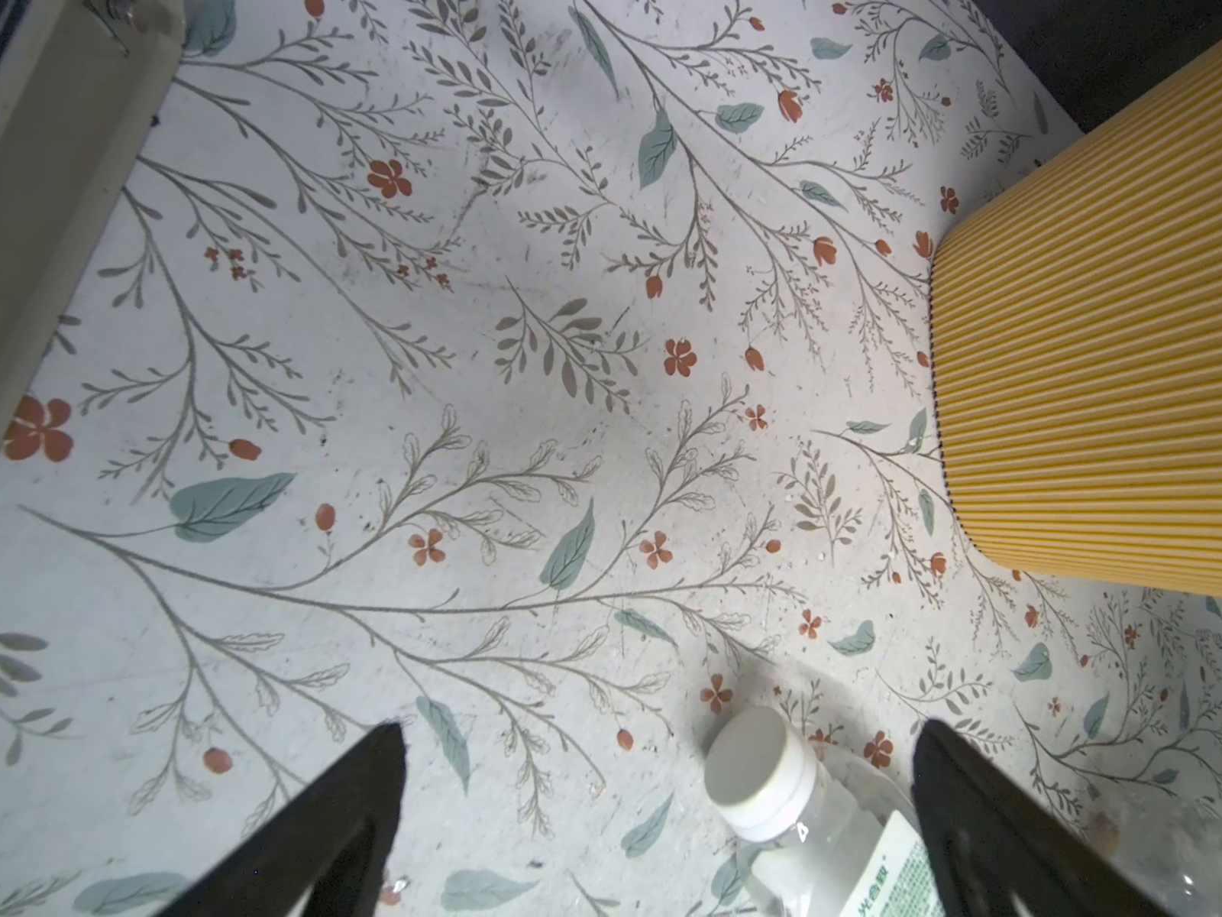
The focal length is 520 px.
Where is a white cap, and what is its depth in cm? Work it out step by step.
Position in the image: (760, 759)
Edge pixels: (720, 813), (799, 736)
Size in pixels = sqrt((799 - 720)^2 + (813 - 736)^2) = 110 px
Physical size: about 3.7 cm
Depth = focal length * physical size / size in pixels = 520 * 3.7 / 110 = 17.5 cm
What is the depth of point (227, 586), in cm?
15.9
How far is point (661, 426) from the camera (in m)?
0.22
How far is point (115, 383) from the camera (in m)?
0.15
